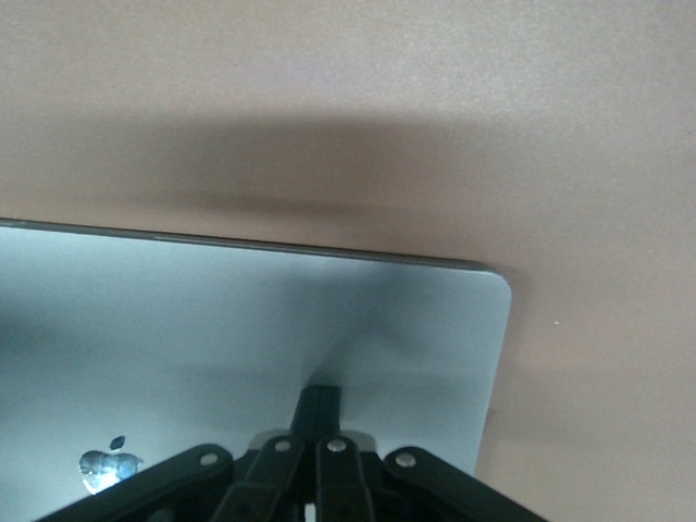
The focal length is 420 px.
**Question:** Give me the depth of the spot at (345,338). (Unit: millimeters) Just the number.
**Answer:** 150

**Question:** Which object, the spot at (21,57) or the spot at (365,472), has more distance to the camera?
**Answer:** spot at (21,57)

**Question:** Compute the depth of the spot at (253,286) in camera coordinates. (Unit: millimeters) Just the number.
**Answer:** 147

**Question:** Is the spot at (84,191) more distant from the camera than 77 mm?
**Answer:** Yes

